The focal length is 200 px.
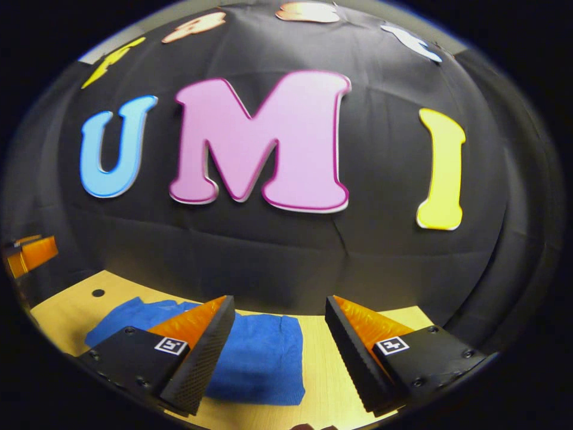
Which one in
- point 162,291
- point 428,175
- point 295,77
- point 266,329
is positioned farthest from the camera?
point 162,291

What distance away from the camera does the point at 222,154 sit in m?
0.317

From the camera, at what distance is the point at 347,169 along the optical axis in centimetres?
31.8

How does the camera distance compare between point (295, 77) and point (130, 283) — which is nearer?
point (295, 77)

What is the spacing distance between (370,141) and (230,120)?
0.848ft

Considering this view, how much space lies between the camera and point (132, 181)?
0.340 m

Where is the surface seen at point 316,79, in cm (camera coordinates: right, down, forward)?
(5.9, -29.1, 26.9)

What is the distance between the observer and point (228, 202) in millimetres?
346

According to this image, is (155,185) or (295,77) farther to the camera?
(155,185)

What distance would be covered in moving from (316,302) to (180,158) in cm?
47.1

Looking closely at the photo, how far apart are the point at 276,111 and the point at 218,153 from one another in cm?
13.5

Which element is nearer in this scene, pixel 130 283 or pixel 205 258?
pixel 205 258

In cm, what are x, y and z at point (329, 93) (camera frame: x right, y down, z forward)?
(8.0, -25.2, 27.5)

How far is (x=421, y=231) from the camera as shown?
13.52 inches

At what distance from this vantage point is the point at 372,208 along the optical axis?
33.5 centimetres

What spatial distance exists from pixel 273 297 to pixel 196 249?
21.6 cm

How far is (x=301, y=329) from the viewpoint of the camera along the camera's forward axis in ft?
1.258

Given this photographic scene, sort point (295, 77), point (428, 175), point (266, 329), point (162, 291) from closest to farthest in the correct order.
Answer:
point (295, 77), point (428, 175), point (266, 329), point (162, 291)

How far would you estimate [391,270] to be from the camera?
1.226 ft

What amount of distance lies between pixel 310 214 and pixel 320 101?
237mm

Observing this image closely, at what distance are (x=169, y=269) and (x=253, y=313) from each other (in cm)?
25.8

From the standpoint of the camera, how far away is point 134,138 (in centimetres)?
31.0

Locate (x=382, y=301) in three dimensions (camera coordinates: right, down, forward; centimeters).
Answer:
(25.3, 25.3, 40.3)
